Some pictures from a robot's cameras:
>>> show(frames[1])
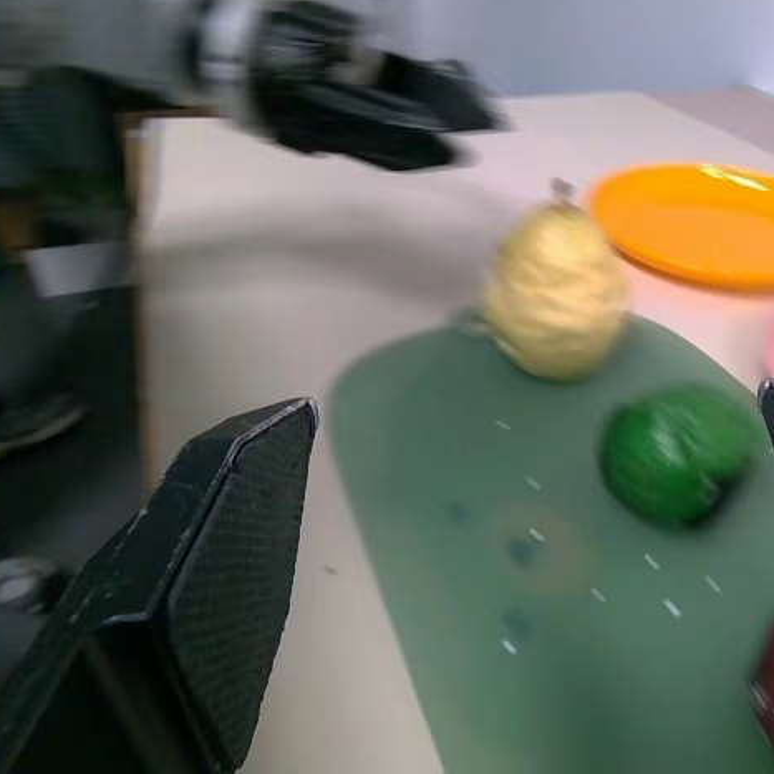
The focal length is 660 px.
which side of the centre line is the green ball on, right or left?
right
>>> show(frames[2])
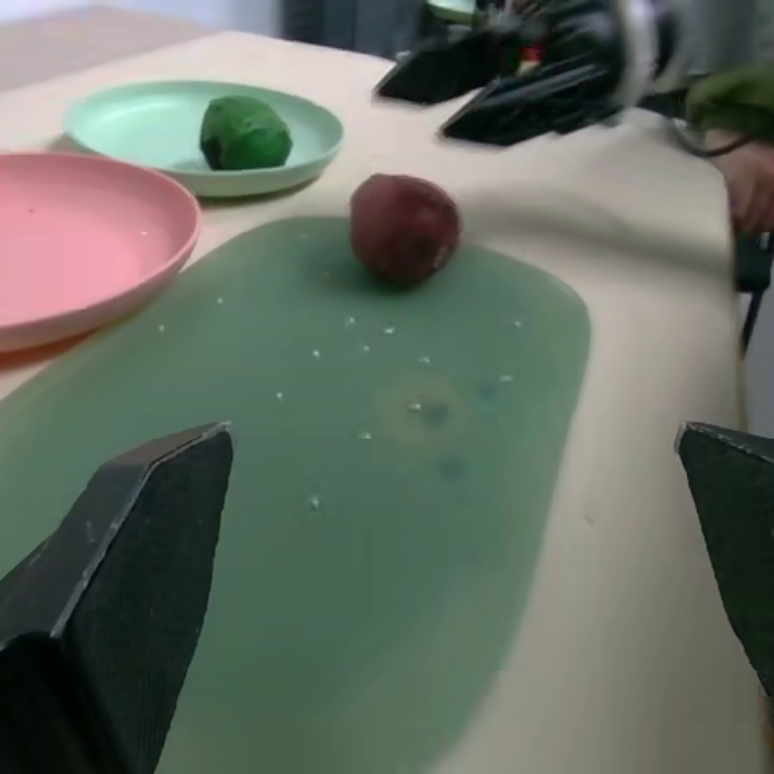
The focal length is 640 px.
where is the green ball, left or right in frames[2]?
left
